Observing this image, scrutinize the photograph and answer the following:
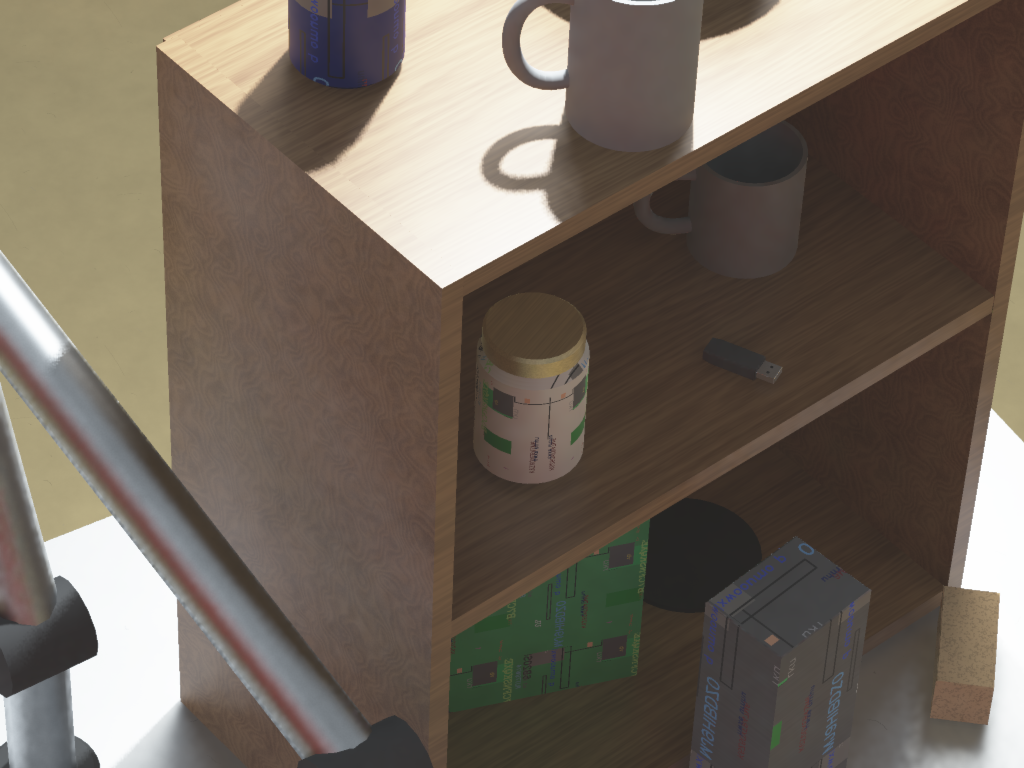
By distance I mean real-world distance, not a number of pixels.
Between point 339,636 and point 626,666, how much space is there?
29.2cm

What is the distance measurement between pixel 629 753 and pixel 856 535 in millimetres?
251

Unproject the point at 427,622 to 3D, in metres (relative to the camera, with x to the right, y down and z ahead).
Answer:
(-0.048, 0.134, 2.248)

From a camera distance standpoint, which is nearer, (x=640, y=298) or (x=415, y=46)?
(x=415, y=46)

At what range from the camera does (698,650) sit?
2.605 metres

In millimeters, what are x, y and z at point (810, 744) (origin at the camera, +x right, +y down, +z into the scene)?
(186, 225, 2487)

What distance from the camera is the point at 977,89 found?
7.828 feet

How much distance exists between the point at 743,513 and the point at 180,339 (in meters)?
0.514

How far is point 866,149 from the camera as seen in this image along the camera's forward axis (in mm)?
2502

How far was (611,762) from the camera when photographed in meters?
2.535

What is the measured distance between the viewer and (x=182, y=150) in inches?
87.59

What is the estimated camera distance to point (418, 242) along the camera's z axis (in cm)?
208.7

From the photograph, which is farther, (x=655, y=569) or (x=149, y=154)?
(x=149, y=154)

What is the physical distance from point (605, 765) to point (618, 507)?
26.8 centimetres

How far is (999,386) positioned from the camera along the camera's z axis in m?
3.993

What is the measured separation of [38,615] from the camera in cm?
237.5

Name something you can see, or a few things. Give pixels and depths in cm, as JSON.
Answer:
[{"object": "coaster", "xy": [696, 554], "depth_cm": 266.0}, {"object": "jar", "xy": [531, 388], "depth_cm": 227.4}]
